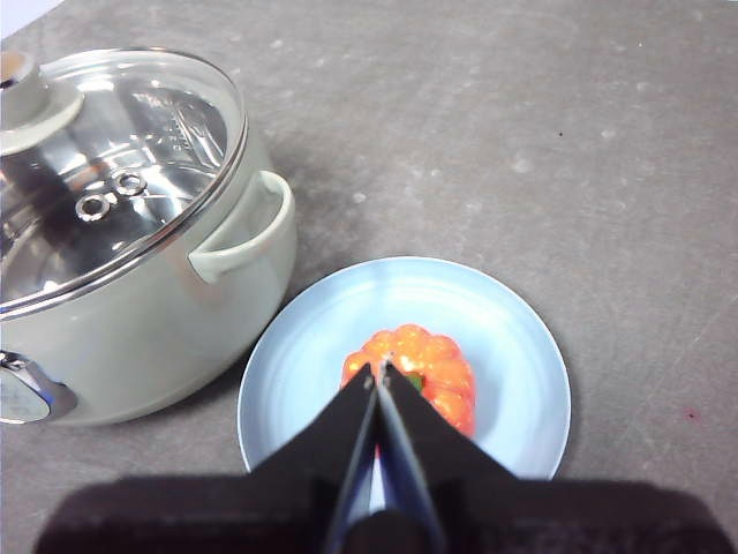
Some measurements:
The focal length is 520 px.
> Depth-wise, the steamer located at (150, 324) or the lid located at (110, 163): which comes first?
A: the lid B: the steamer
B
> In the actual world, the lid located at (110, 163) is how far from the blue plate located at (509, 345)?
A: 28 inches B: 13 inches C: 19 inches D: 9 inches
B
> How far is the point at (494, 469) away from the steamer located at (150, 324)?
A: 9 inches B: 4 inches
A
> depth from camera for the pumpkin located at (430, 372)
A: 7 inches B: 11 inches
B
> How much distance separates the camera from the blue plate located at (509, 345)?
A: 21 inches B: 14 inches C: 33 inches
B
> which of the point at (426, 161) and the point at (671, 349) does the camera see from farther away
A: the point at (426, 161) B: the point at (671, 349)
A
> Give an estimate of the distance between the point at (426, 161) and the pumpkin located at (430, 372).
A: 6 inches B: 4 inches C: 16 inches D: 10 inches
D
